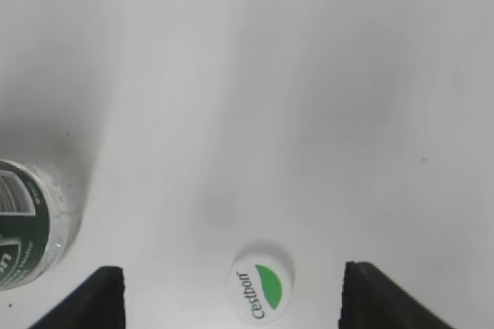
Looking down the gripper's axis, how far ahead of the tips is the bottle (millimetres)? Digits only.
62
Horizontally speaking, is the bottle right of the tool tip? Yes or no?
no
